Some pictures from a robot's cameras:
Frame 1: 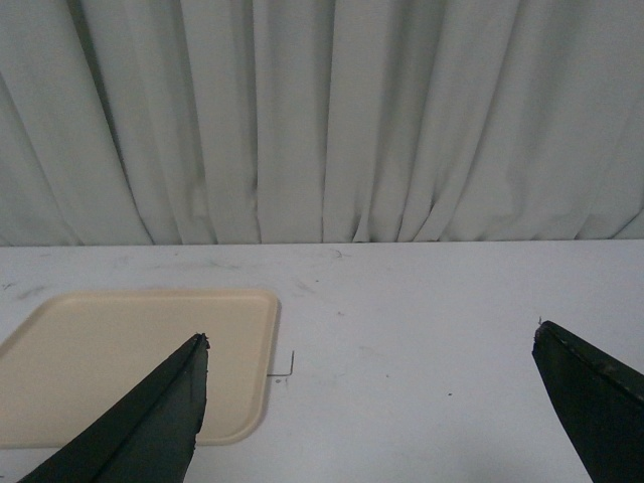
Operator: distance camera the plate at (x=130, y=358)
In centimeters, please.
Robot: Approximately 44.9 centimeters
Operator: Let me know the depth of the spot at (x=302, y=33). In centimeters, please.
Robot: Approximately 46.8 centimeters
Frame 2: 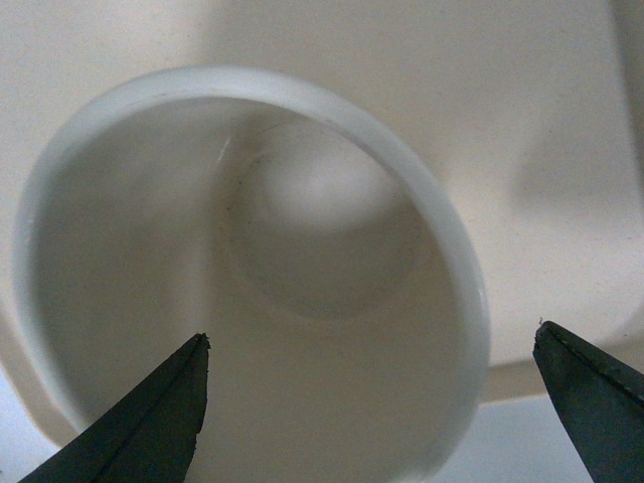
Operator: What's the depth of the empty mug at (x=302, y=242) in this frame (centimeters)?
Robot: Approximately 15.2 centimeters
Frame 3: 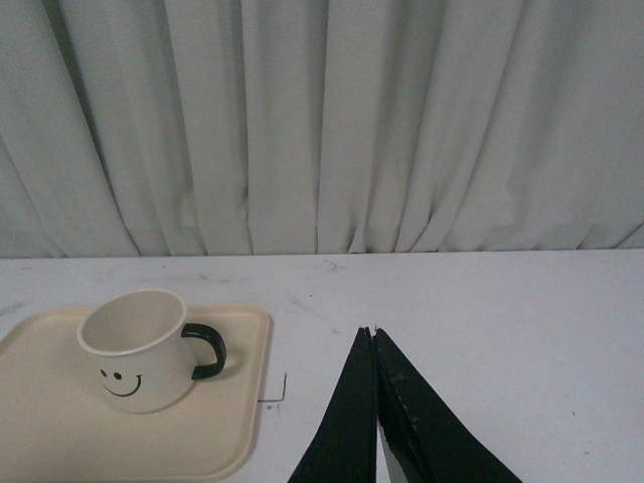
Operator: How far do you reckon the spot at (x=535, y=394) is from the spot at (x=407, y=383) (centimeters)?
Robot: Approximately 40.6 centimeters
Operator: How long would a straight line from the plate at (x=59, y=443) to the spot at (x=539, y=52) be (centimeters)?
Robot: Approximately 64.8 centimeters
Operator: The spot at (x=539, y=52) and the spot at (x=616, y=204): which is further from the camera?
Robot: The spot at (x=616, y=204)
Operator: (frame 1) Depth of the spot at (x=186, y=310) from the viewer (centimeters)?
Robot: Approximately 52.0 centimeters
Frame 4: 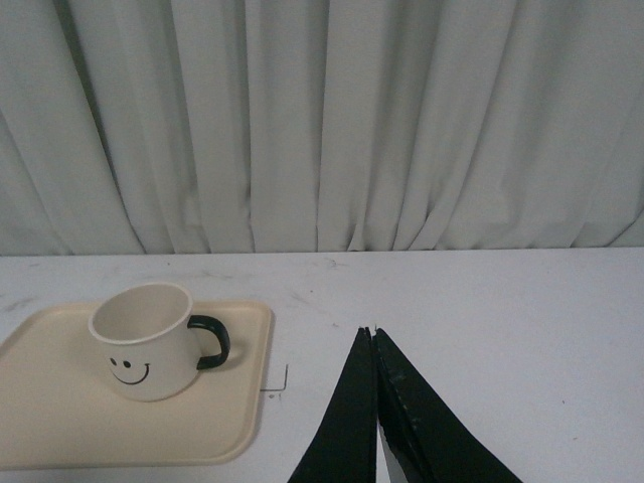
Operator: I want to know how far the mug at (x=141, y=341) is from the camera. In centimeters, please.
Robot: Approximately 34.5 centimeters
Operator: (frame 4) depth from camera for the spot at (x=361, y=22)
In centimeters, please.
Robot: Approximately 44.4 centimeters
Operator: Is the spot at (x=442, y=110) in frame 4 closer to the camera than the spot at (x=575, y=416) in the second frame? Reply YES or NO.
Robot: NO
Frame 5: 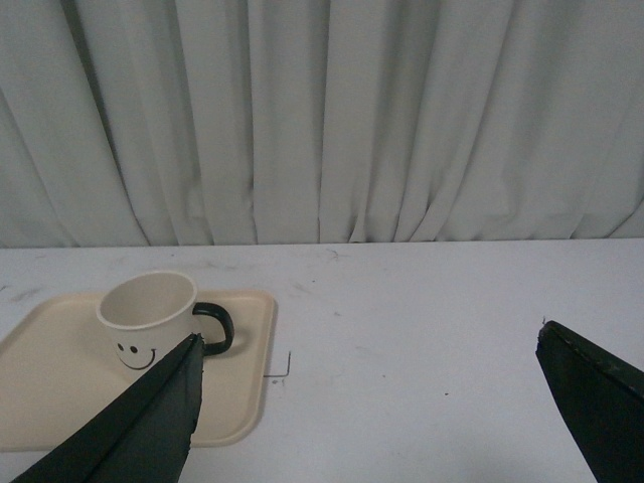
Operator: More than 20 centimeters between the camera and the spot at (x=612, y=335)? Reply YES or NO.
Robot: YES
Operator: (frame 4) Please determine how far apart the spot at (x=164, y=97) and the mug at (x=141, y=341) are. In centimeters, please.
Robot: Approximately 30.8 centimeters
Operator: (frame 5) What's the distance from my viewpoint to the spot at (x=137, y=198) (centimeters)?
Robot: Approximately 59.7 centimeters
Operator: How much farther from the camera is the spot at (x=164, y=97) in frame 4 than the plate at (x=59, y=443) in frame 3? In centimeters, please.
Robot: 13.2 centimeters
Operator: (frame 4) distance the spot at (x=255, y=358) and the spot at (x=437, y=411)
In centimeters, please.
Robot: Approximately 40.6 centimeters
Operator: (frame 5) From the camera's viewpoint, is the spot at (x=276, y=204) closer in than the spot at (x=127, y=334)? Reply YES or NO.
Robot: NO
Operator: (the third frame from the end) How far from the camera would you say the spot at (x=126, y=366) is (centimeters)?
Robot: Approximately 33.5 centimeters
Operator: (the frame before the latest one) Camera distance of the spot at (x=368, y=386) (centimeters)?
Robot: Approximately 7.6 centimeters
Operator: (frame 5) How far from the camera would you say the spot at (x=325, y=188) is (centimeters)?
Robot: Approximately 59.0 centimeters
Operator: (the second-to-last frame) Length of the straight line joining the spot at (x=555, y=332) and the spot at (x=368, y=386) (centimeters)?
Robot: Approximately 50.9 centimeters
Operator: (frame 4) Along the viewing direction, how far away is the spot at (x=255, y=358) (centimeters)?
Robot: Approximately 45.3 centimeters
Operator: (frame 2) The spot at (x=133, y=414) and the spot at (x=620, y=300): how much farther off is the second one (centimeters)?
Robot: Approximately 7.2 centimeters
